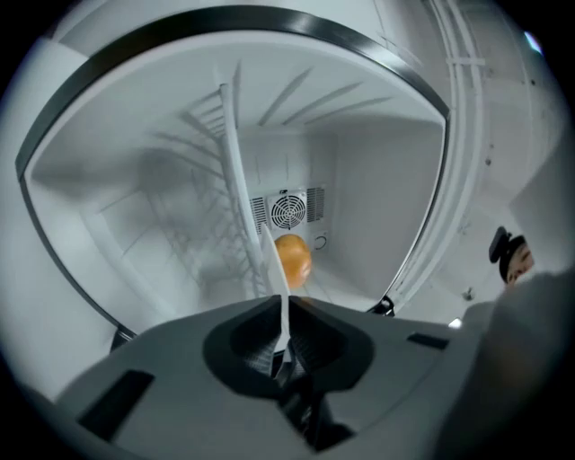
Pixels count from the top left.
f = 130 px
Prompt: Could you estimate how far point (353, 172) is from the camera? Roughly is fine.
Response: 26 cm

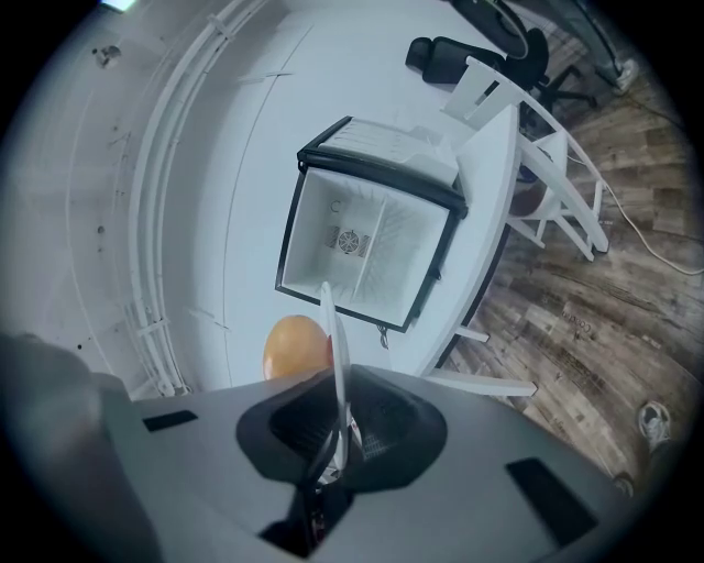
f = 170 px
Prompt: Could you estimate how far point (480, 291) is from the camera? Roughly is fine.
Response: 106 cm

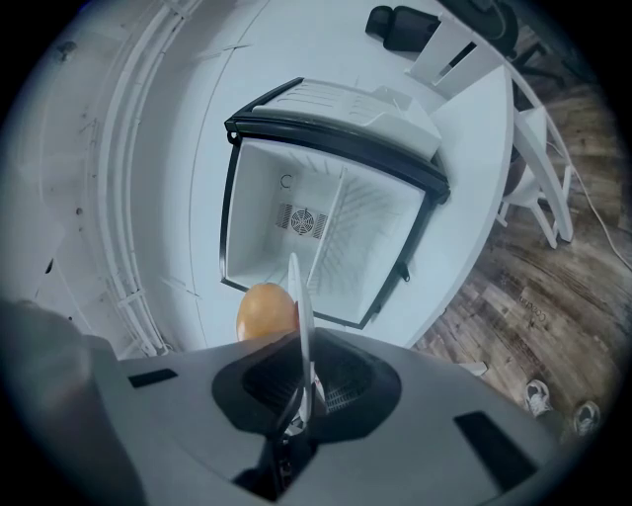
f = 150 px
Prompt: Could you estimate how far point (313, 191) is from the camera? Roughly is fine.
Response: 49 cm

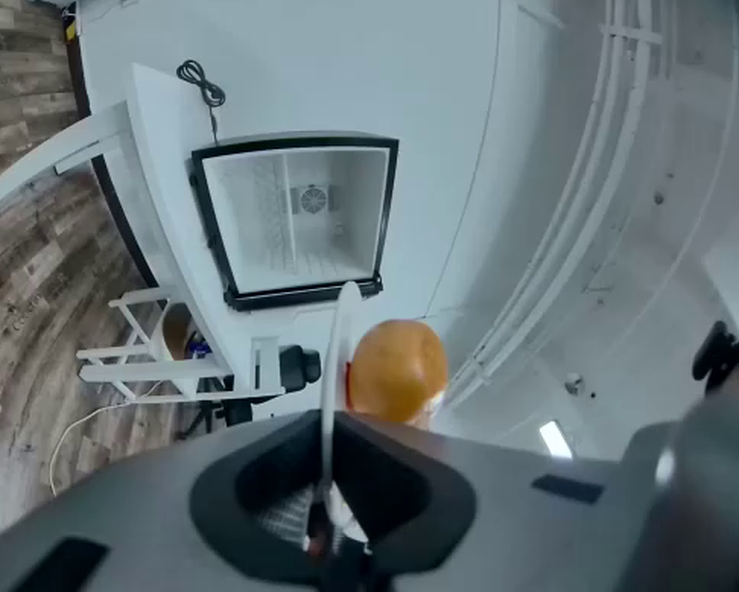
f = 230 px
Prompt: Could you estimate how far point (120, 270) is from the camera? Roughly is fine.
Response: 78 cm

